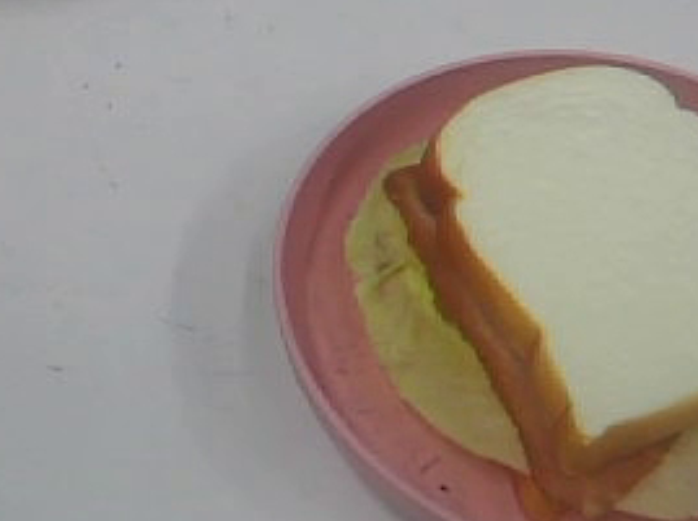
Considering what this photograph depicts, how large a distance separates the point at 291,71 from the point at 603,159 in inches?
5.91

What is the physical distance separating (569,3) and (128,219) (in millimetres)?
213

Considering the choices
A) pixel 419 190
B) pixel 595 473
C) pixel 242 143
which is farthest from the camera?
pixel 242 143

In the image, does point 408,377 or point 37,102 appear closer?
point 408,377

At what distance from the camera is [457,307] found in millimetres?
393

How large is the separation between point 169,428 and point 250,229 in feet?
0.28

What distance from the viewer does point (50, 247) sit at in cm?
44.8

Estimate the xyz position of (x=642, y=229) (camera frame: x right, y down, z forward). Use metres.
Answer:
(0.088, -0.010, 0.391)

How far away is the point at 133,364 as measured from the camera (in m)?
0.42

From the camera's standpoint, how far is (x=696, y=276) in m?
0.38

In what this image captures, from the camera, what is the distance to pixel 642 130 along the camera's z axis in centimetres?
41.9

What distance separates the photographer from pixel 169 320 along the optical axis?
0.43 m

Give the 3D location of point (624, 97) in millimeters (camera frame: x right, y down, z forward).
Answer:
(91, -54, 430)

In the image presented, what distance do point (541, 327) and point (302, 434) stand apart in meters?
0.09

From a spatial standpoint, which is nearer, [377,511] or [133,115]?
[377,511]

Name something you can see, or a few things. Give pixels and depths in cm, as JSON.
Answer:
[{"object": "sandwich", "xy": [649, 265], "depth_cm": 38.2}, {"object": "round pink plate", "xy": [338, 343], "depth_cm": 41.2}]

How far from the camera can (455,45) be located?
52.4 centimetres

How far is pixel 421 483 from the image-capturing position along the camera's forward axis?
1.259ft
